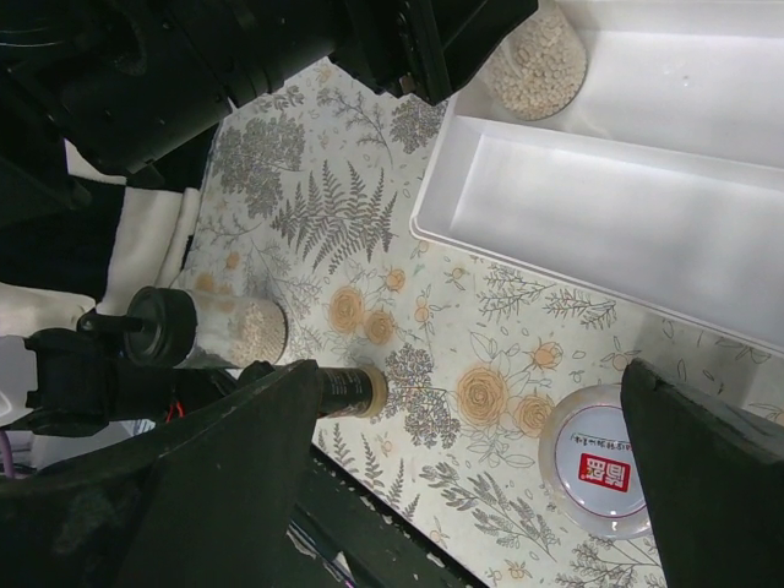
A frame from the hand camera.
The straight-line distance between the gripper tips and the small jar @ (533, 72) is 246 mm.
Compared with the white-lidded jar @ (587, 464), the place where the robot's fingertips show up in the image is higher.
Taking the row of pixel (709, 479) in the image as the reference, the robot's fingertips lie above it.
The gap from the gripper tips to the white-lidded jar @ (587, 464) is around 96 mm.
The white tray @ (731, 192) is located 213 mm from the end effector's fingertips.
